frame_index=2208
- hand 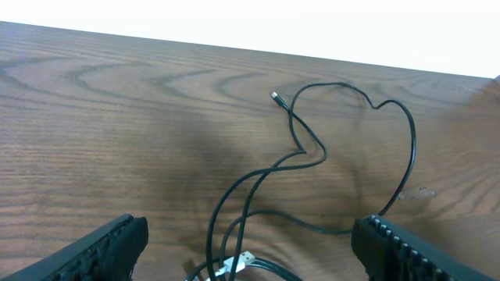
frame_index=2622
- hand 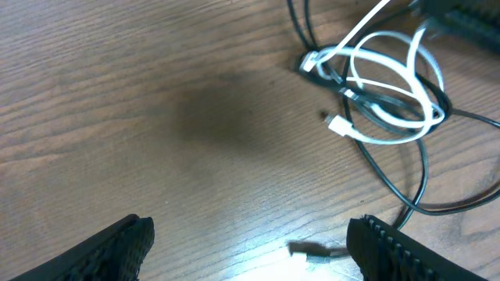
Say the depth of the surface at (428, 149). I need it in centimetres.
24.8
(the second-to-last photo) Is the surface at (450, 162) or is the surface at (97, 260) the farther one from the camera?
surface at (450, 162)
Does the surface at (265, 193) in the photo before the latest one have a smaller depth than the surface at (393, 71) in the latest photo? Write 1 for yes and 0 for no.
0
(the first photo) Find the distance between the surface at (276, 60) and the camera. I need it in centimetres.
48.7
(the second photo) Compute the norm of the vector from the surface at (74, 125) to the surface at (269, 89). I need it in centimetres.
19.5
